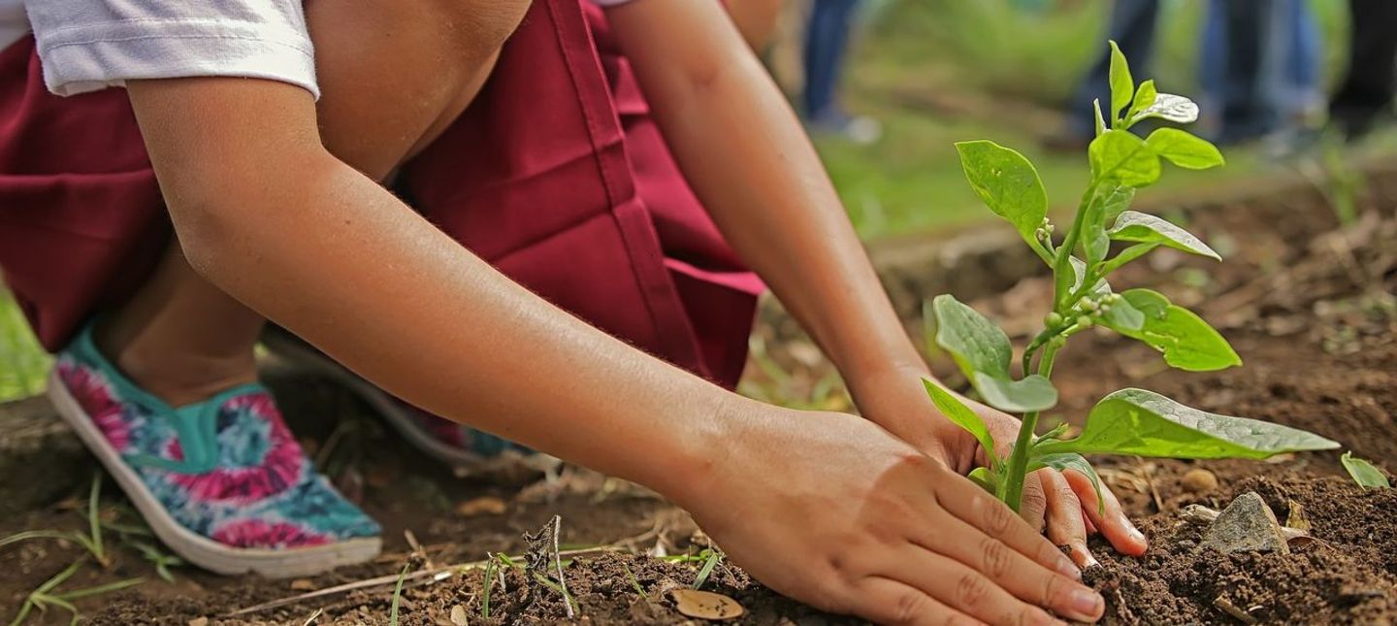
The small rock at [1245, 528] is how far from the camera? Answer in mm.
815 mm
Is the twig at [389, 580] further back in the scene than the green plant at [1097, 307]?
Yes
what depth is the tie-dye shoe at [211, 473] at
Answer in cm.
99.2 cm
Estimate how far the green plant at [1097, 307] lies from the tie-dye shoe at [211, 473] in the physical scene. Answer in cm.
46.4 cm
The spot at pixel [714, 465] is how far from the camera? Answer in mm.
753 mm
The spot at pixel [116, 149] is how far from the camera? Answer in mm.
942 mm
